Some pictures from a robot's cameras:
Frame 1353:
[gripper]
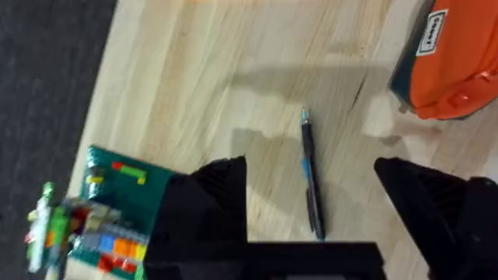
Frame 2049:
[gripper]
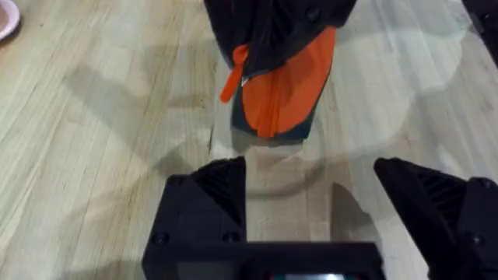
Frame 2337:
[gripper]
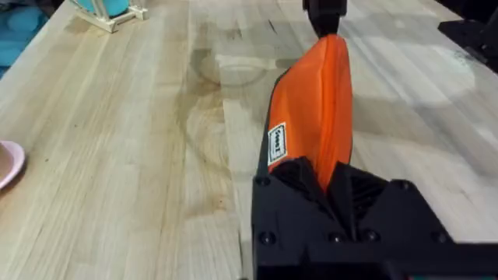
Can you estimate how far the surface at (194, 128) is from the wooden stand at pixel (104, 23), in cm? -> 32.0 centimeters
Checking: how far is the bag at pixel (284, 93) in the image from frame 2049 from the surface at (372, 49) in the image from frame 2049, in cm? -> 22.0 centimeters
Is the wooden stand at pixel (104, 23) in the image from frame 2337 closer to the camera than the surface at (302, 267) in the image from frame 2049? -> no
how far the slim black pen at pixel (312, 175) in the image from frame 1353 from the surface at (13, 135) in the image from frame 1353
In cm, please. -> 180.3 centimeters
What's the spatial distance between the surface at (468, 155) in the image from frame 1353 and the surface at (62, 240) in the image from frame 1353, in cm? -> 41.3 centimeters
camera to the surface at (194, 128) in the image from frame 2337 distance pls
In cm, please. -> 32.9 centimeters
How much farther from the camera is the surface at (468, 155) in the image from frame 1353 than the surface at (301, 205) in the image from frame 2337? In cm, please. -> 13.9 centimeters
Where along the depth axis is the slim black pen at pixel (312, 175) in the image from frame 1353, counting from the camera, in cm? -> 31.0 centimeters
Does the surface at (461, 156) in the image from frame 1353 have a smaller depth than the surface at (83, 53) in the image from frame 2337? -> yes
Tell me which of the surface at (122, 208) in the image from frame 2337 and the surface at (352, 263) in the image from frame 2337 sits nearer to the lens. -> the surface at (352, 263) in the image from frame 2337
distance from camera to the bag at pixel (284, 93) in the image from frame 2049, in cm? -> 21.8 centimeters
